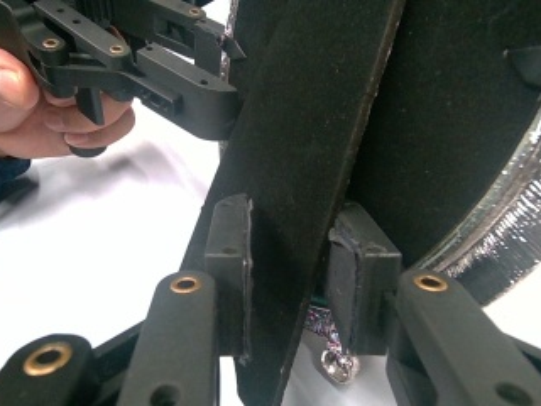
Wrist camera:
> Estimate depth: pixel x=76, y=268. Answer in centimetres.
19.7
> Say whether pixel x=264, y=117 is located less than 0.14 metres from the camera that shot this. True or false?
true
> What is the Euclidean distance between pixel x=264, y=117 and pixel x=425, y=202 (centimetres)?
4.8
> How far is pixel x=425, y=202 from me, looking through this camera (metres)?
0.086
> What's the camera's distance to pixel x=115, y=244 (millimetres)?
202
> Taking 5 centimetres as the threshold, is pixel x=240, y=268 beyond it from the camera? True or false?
true
